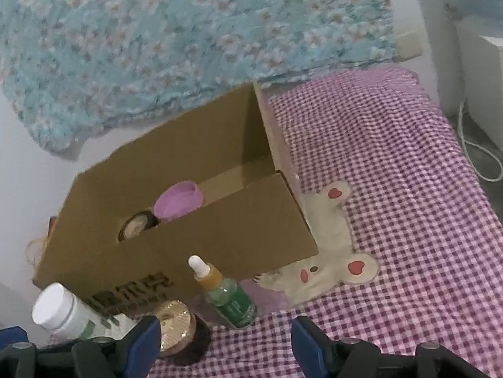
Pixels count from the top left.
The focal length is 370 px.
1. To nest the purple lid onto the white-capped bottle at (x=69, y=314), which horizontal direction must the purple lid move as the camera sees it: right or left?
Left.
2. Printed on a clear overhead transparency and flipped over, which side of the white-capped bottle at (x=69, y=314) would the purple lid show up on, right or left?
Left.
